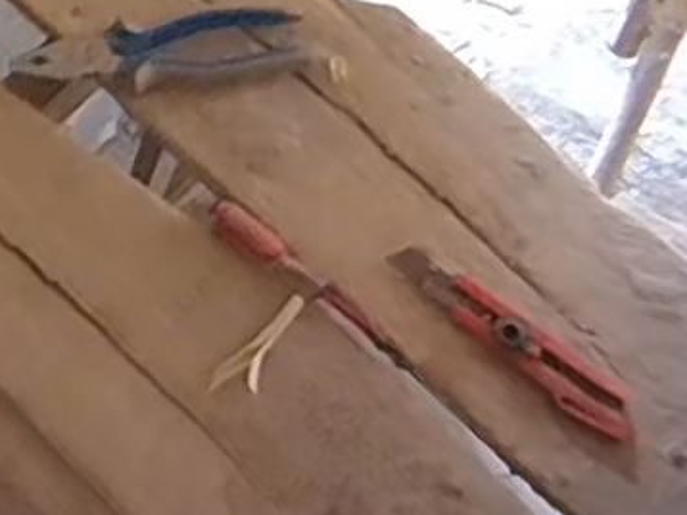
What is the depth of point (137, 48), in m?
0.741
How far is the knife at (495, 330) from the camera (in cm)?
70.1
